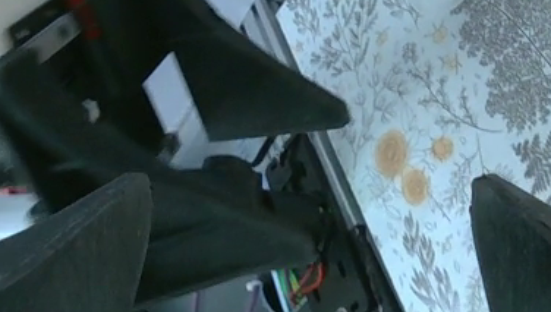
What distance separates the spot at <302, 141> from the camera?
The camera is 24.4 inches from the spot at <302, 141>.
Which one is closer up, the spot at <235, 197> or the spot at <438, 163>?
The spot at <235, 197> is in front.
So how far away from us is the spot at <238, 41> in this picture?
I'd say 11.7 inches.
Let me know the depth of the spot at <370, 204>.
Approximately 21.3 inches.
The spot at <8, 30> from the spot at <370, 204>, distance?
Just about 14.4 inches.
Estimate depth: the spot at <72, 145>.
Its depth is about 8.1 inches.
